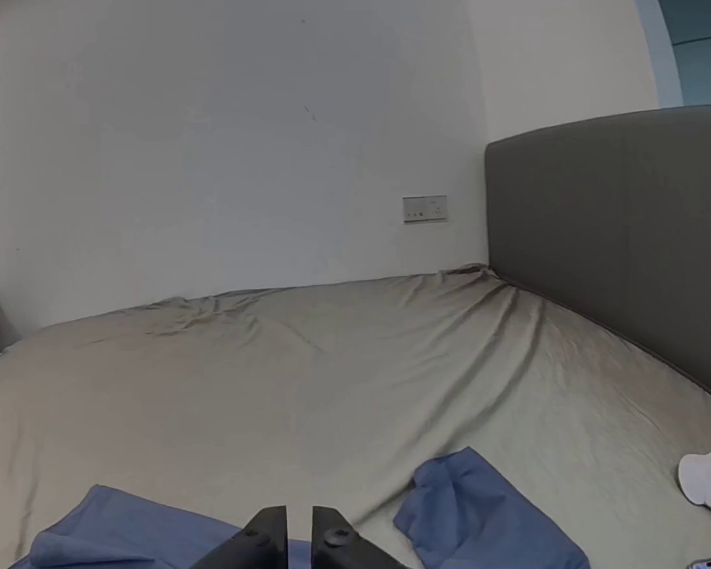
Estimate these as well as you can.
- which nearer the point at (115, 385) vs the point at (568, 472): point at (568, 472)
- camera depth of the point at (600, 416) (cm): 45.8
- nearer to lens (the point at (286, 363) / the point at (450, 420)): point at (450, 420)
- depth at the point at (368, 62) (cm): 125.2
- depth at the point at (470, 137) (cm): 134.8
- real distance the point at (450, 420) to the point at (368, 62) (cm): 128.5
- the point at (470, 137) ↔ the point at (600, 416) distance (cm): 117.2
